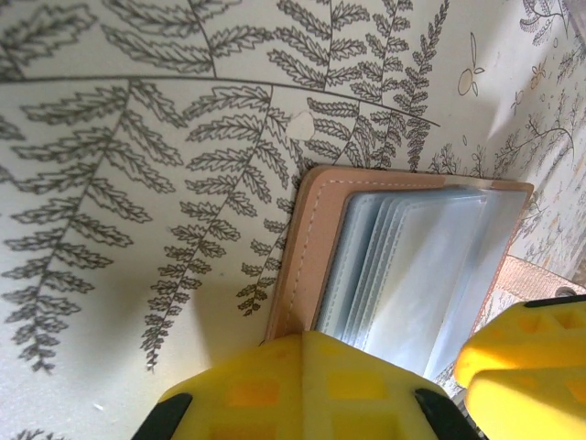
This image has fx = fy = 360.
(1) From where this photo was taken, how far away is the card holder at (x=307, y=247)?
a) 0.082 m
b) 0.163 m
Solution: a)
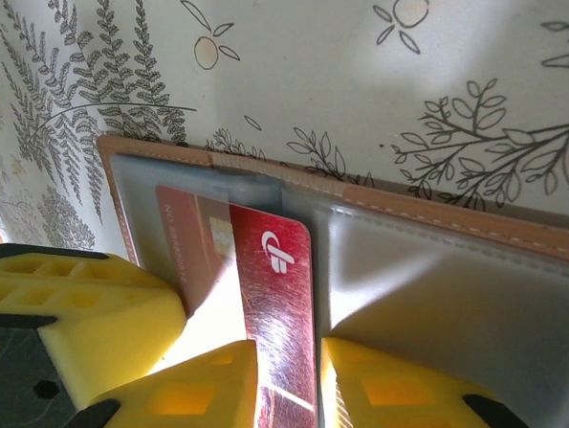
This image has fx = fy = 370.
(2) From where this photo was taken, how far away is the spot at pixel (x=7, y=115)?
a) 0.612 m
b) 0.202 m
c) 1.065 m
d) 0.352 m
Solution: b)
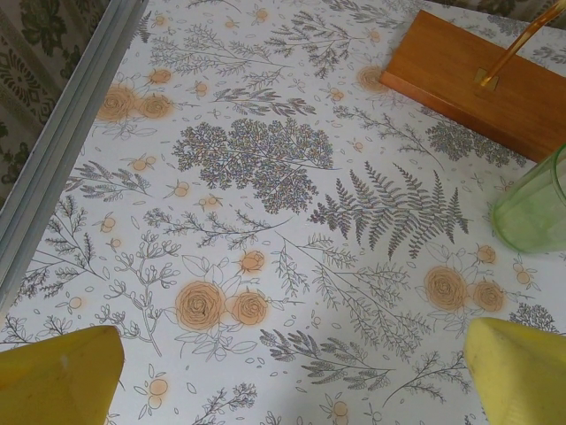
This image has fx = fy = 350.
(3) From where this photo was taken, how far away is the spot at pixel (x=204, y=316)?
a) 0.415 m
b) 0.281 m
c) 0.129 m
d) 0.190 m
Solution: b)
